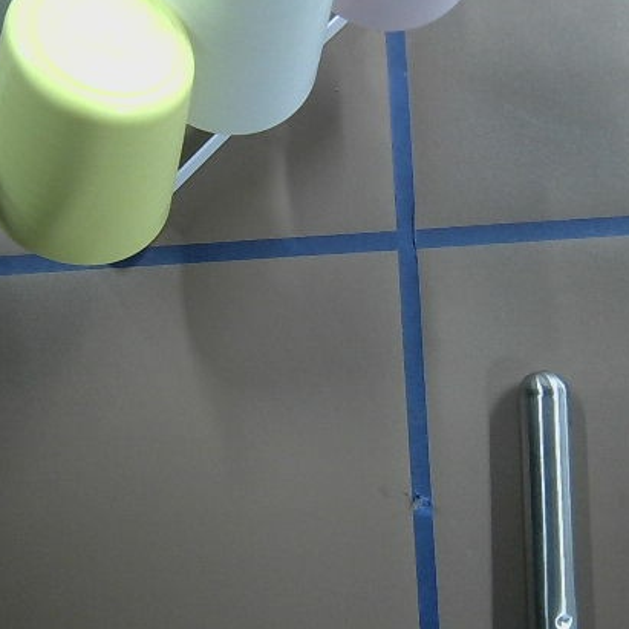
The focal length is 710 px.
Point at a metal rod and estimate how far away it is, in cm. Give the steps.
Position in the image: (544, 391)
Edge pixels: (530, 551), (573, 549)
Apparent span = sqrt((573 - 530)^2 + (551 - 549)^2) = 43 px
True span: about 2.0 cm
Depth = focal length * true span / apparent span = 710 * 2.0 / 43 = 33.0 cm
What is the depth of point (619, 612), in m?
0.357
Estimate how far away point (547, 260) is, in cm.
35.8
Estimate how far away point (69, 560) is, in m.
0.366
